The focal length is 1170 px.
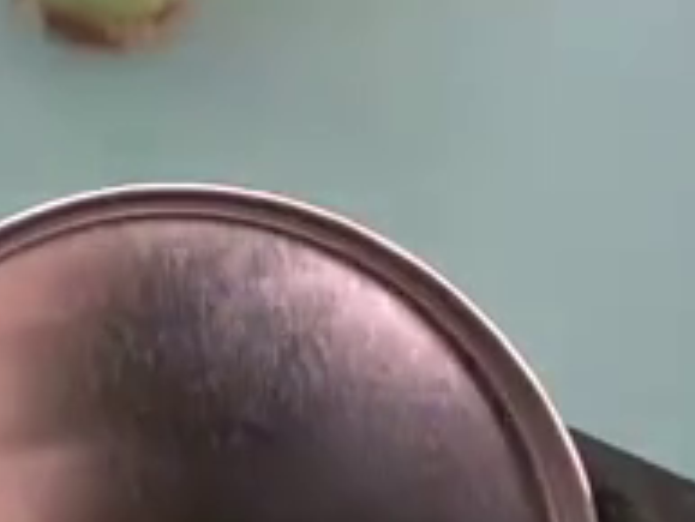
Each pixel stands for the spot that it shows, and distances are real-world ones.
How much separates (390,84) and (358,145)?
0.086ft

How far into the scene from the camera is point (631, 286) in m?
0.417

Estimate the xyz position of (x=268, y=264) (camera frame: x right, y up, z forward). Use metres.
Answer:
(-0.007, 0.000, 0.099)

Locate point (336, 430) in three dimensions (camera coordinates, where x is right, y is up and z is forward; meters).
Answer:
(-0.001, -0.014, 0.097)

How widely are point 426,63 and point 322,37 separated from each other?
0.037m

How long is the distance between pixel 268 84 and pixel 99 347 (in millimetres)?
314

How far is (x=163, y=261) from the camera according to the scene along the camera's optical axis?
0.321 feet

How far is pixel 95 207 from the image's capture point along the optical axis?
3.86 inches

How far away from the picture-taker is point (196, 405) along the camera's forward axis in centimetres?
9.5

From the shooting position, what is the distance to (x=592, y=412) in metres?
0.398

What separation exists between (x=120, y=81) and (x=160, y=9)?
0.029 metres

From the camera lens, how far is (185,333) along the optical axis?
97mm

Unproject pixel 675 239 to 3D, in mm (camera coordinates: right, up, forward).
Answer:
(104, 7, 426)

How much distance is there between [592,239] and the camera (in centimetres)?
41.8

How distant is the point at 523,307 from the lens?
0.403 metres

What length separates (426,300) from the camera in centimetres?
10.1
